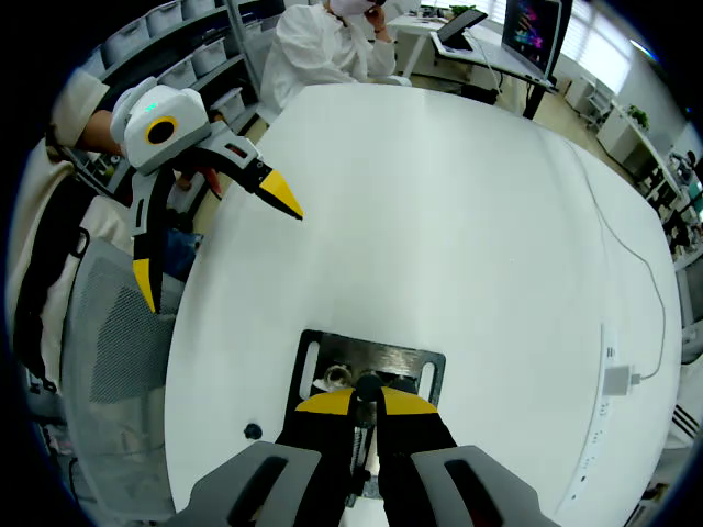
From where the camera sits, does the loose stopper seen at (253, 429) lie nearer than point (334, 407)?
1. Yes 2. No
2. No
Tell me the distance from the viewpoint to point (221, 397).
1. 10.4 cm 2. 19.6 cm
2. 19.6 cm
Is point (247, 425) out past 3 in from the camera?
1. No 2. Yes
2. Yes
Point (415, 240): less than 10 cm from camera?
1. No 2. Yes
1. No
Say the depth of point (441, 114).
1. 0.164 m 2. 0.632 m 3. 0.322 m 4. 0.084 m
3. 0.322 m
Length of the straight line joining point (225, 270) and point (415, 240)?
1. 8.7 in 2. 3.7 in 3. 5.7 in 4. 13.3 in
1. 8.7 in
